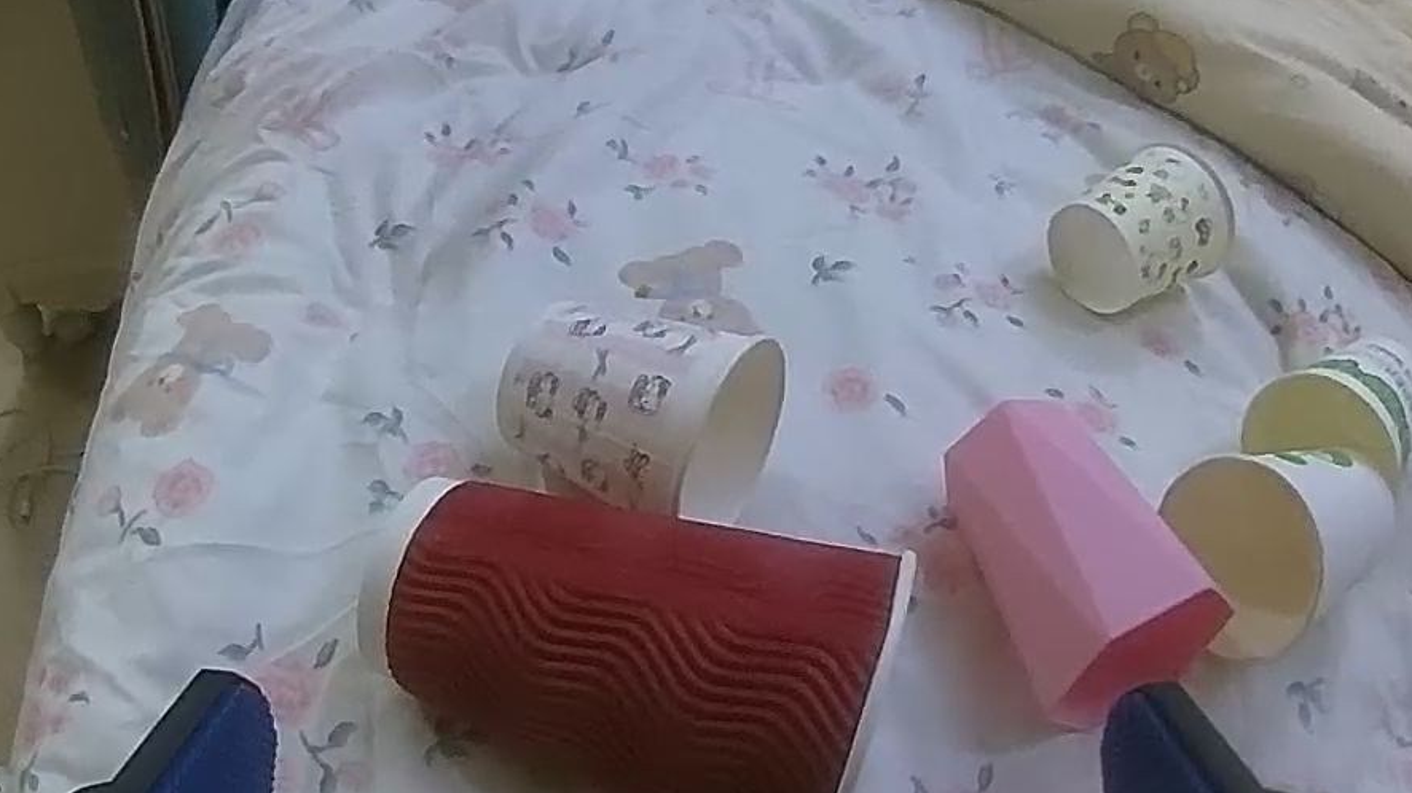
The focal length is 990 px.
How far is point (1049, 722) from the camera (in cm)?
28.6
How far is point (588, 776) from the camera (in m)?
0.233
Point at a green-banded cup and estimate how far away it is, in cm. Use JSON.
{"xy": [1342, 411], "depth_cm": 31.0}
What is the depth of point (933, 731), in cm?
28.2
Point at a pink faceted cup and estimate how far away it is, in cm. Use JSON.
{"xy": [1079, 586], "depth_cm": 26.1}
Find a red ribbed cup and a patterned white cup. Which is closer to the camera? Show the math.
Red ribbed cup: at (641, 682), depth ≈ 21.6 cm
Patterned white cup: at (641, 419), depth ≈ 28.0 cm
Comparison: 21.6 < 28.0
Closer to the camera: red ribbed cup
